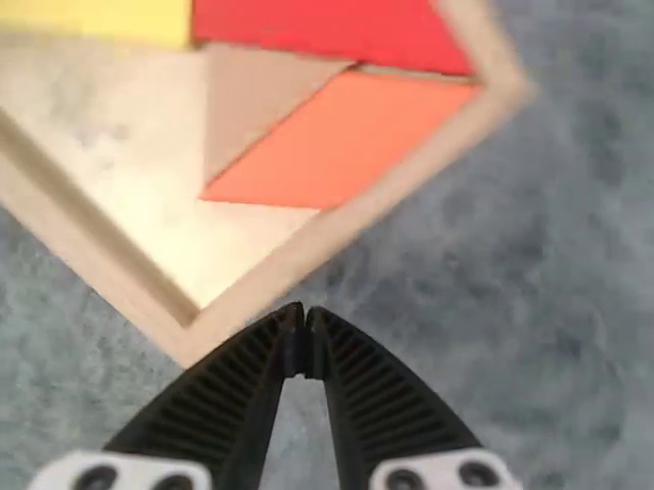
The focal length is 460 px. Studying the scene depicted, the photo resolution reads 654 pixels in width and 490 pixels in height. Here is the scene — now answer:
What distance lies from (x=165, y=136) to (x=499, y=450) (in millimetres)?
154

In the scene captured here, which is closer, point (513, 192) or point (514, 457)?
point (513, 192)

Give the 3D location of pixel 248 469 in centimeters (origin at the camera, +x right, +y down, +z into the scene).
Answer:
(-1.4, 4.4, 8.8)

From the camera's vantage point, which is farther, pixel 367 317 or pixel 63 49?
pixel 367 317

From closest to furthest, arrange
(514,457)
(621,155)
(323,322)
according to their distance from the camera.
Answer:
(323,322) → (621,155) → (514,457)

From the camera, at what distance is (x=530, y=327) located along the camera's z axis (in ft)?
0.511

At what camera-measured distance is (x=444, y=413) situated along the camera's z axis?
0.290ft

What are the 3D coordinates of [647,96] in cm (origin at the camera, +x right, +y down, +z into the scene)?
(9.7, -4.3, 13.9)

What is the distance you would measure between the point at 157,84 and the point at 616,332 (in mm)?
166

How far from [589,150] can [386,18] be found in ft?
0.242

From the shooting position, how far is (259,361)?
0.105 meters

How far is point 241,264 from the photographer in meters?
0.140

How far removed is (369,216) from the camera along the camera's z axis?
138 millimetres

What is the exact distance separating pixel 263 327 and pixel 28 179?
2.98 inches

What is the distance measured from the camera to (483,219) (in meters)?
0.144

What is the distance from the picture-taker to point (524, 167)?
141mm

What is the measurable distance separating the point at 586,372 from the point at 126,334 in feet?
0.505

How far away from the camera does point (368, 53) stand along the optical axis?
0.124 metres

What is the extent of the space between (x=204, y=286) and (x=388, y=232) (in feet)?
0.192

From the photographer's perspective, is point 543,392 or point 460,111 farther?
point 543,392

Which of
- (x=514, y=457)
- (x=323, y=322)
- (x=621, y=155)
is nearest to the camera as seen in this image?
(x=323, y=322)

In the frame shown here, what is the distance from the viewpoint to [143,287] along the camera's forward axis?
13.5cm

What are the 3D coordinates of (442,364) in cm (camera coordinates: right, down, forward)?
(4.1, 4.2, 15.7)
